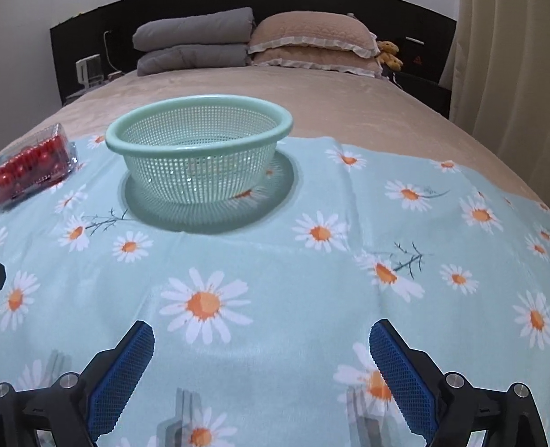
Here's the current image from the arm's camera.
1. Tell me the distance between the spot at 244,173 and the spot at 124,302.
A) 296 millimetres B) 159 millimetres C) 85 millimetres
B)
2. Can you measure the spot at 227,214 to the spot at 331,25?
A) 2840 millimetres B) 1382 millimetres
B)
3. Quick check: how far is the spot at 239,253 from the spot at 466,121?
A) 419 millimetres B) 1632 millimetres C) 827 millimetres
B)
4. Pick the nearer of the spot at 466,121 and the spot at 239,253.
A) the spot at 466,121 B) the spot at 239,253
B)
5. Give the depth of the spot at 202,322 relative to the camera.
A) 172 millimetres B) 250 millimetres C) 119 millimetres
A)
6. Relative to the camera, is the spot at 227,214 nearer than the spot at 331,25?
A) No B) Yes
B)
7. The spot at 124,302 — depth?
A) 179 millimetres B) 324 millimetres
A)
